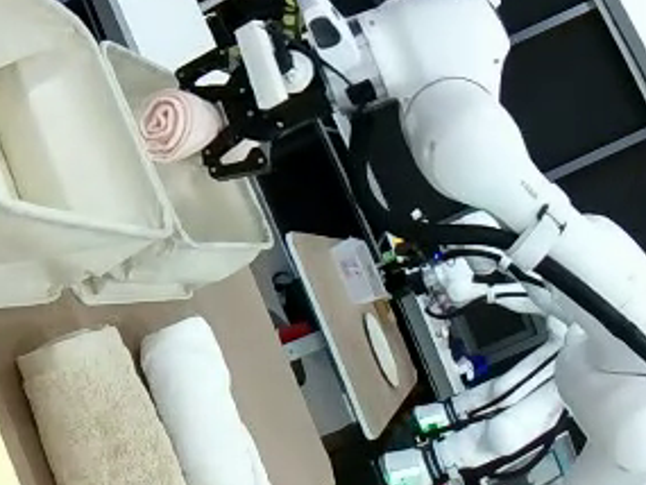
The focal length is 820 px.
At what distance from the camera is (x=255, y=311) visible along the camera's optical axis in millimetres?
1214

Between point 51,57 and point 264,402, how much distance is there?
56.3 centimetres

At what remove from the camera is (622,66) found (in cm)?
407.5

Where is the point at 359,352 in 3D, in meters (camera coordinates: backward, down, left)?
(-2.404, 0.321, -0.110)

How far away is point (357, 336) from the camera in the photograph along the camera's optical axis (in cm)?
243.8

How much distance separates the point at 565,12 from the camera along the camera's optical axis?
4.111 metres

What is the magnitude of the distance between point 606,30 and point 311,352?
275.1 cm

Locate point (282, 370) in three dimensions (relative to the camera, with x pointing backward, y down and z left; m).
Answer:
(-1.217, 0.191, 0.059)

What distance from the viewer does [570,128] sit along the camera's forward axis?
4.172 meters

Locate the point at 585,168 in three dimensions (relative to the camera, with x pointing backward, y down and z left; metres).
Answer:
(-4.164, -0.395, -1.381)

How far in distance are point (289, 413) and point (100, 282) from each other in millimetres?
492

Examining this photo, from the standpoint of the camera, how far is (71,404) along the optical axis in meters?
0.545

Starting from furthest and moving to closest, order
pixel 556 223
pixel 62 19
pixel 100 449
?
pixel 556 223, pixel 62 19, pixel 100 449

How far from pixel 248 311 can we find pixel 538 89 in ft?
11.147

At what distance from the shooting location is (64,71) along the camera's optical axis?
68.5 cm

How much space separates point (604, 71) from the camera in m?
4.105

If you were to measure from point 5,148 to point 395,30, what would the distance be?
0.373 m

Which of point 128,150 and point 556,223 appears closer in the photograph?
point 128,150

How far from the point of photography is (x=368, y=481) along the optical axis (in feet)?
6.896

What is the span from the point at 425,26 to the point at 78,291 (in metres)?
0.406

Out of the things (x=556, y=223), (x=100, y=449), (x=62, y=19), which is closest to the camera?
(x=100, y=449)

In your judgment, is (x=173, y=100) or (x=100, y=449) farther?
(x=173, y=100)

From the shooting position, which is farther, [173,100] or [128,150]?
[173,100]
